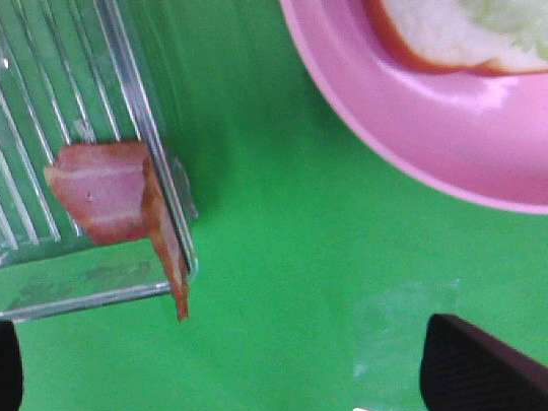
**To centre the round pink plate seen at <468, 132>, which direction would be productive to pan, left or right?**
right

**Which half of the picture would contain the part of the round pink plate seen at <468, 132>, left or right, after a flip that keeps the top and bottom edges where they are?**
left

